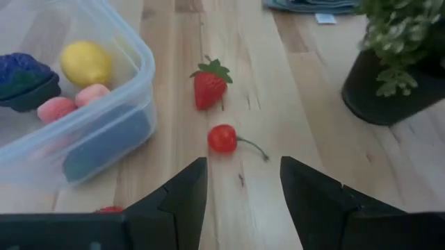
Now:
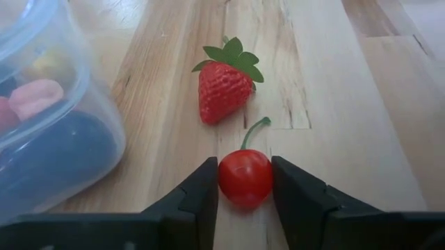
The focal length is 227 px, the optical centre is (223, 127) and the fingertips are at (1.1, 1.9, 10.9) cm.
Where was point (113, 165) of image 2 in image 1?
[148, 136]
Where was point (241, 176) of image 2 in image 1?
[222, 138]
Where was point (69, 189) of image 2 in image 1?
[119, 154]
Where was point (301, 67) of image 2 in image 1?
[253, 71]
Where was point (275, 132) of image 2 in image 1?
[240, 112]
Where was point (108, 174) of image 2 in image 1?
[144, 142]
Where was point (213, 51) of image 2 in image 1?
[202, 65]
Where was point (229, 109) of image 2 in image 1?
[213, 100]
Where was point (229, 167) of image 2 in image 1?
[215, 134]
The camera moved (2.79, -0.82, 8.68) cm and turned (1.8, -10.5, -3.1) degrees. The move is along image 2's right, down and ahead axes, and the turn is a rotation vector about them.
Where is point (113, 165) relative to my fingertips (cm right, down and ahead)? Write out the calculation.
Same point in image 1: (148, 136)
Lens distortion: small
Corrected for the turn = (148, 136) rotated by (-1.8, 10.5, 3.1) degrees = (191, 140)
Shift in x = 191 - 113 = 78 px
Pixels from centre = 191 - 223 = -32 px
Depth = (focal length * move right - pixels from centre * move ahead) / shift = (227 * 2.79 - (-32) * 8.68) / 78 = (633.33 - (-277.76)) / 78 = 911.09 / 78 = 11.7 cm
Right of the camera = (x - centre x) * depth / focal length = (113 - 223) * 11.7 / 227 = -5.7 cm
Down from the camera = (y - centre y) * depth / focal length = (165 - 127) * 11.7 / 227 = 2.0 cm
From the fingertips = (right, down, depth) - fingertips = (-5.7, 2.0, 11.7) - (1.1, 1.9, 10.9) = (-6.8, 0.1, 0.8) cm
Between the fingers? no
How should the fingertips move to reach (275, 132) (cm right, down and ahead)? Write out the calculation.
Same point in image 1: (240, 112)
Lens distortion: small
Corrected for the turn = (240, 112) rotated by (-1.8, 10.5, 3.1) degrees = (283, 121)
Shift in y = 121 - 132 = -11 px
Pixels from centre = 121 - 127 = -6 px
Depth = (focal length * move down - pixels from centre * move ahead) / shift = (227 * (-0.82) - (-6) * 8.68) / (-11) = (-186.14 - (-52.08)) / (-11) = -134.06 / (-11) = 12.2 cm
Right of the camera = (x - centre x) * depth / focal length = (275 - 223) * 12.2 / 227 = 2.8 cm
Down from the camera = (y - centre y) * depth / focal length = (132 - 127) * 12.2 / 227 = 0.3 cm
From the fingertips = (right, down, depth) - fingertips = (2.8, 0.3, 12.2) - (1.1, 1.9, 10.9) = (1.7, -1.6, 1.3) cm
Between the fingers? no
